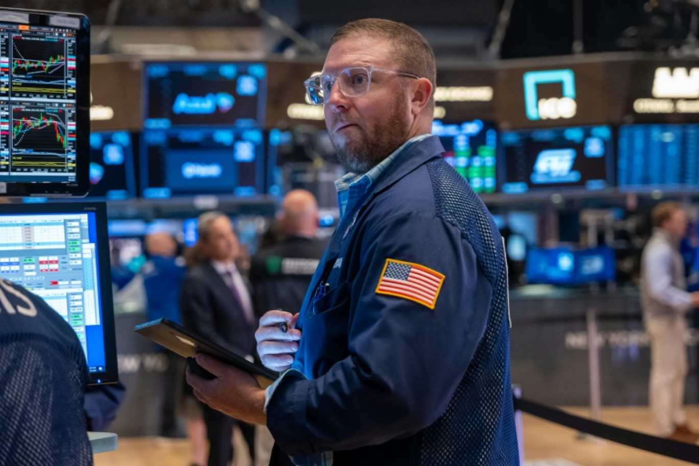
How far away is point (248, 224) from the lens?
11.2m

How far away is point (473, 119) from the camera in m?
7.59

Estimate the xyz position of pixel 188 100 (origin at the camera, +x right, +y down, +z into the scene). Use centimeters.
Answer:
(-130, -107, 702)

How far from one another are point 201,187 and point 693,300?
3981mm

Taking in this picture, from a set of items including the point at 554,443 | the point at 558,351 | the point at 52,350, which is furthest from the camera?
the point at 558,351

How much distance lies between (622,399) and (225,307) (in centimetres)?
434

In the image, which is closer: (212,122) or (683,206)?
(212,122)

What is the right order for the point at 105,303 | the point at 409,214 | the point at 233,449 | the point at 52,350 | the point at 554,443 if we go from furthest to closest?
the point at 554,443 → the point at 233,449 → the point at 105,303 → the point at 409,214 → the point at 52,350

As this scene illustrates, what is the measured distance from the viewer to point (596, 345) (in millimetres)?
7184

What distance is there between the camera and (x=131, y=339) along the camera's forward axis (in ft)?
23.6

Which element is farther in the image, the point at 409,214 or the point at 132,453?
the point at 132,453

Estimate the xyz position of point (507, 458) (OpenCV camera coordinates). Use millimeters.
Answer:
(328, 468, 1800)

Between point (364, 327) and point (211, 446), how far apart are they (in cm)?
373

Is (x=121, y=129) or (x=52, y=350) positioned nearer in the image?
(x=52, y=350)

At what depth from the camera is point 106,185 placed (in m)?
7.05

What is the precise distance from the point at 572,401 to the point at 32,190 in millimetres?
6593

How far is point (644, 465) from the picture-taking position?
5961 millimetres

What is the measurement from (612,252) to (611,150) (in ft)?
3.15

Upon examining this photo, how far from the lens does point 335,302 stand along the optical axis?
5.70ft

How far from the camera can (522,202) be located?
8.33 metres

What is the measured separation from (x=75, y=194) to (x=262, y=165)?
497 cm

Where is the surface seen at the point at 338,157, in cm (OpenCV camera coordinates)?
(-3, -18, 202)

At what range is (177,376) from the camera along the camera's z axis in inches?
261
